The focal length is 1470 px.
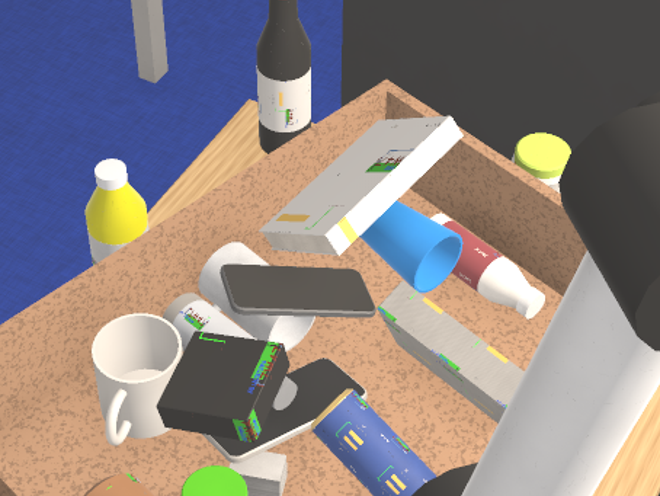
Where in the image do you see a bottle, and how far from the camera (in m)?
(492, 272), 1.497 m

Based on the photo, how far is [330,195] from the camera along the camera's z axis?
1.43 m

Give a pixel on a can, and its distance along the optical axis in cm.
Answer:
[371,450], 130.5 cm

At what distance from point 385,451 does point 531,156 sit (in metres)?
0.38

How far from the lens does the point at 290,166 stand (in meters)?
1.52

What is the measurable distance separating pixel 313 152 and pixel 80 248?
1.38 meters

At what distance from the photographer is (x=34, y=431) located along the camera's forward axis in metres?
1.41

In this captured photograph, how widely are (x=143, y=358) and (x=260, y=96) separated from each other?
34.7 centimetres

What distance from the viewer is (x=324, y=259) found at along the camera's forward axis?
1564 millimetres

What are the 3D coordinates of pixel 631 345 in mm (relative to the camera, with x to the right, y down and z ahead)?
(180, 58, 888)

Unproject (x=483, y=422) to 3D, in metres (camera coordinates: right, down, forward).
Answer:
(0.147, 0.167, 1.421)

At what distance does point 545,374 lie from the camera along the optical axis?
0.94 meters

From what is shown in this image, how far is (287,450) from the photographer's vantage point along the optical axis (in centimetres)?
139.7

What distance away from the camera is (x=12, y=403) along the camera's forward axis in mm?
1401

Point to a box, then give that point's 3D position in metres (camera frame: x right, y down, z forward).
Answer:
[224, 386], at (-0.094, 0.123, 1.312)

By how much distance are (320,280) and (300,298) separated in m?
0.04

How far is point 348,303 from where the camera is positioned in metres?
1.44
